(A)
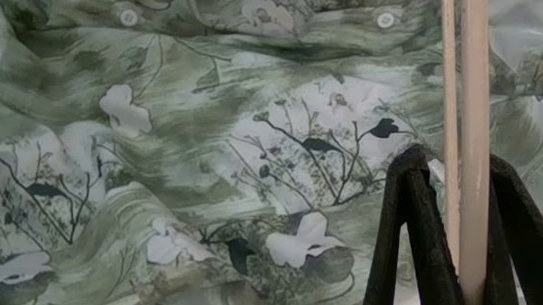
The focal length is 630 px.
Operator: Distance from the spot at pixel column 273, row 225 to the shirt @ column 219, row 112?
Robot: 9.7cm
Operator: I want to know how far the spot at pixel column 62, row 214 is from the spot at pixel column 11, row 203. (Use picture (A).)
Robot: 3.9cm
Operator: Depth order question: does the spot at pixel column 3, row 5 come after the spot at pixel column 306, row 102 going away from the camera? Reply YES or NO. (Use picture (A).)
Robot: YES
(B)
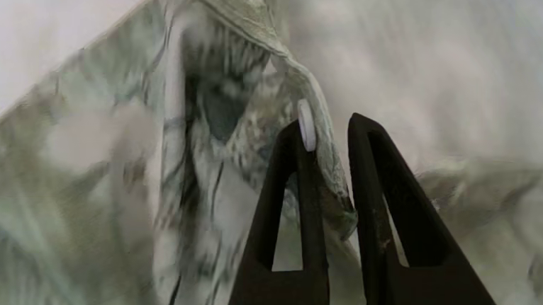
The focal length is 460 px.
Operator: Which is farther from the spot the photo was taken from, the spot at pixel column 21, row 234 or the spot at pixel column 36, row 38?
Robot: The spot at pixel column 36, row 38
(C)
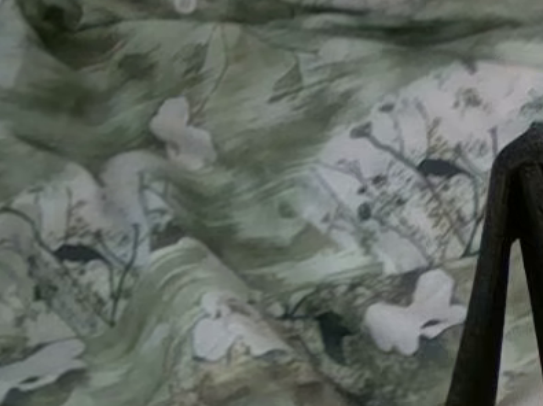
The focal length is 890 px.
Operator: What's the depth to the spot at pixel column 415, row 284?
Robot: 37.2cm
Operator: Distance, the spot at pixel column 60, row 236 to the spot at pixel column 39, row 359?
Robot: 6.0cm
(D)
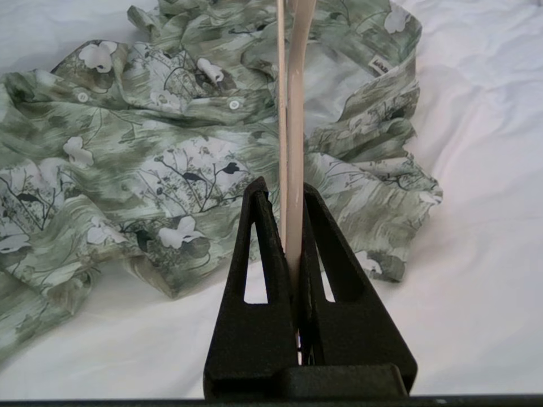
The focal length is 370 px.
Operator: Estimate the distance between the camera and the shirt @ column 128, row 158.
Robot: 40.8cm
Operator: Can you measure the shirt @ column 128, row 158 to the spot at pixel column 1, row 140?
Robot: 13.0cm
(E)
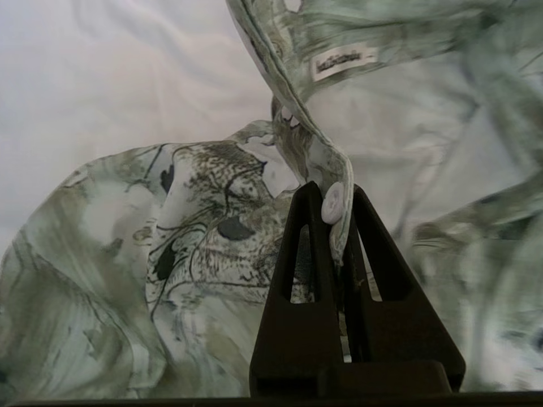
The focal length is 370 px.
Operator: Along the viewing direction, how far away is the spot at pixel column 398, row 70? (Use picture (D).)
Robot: 34.0cm
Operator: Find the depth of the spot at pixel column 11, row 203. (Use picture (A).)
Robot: 43.7cm
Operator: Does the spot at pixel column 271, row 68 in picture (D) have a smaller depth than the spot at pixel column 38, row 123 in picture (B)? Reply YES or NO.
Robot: NO
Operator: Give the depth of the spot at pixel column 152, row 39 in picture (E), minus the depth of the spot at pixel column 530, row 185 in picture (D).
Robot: -9.4cm
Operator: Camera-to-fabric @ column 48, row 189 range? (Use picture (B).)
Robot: 16.0cm
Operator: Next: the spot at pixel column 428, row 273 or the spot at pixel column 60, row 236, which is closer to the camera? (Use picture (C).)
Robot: The spot at pixel column 428, row 273
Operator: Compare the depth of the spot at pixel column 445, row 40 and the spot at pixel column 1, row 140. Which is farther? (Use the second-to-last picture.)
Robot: The spot at pixel column 445, row 40
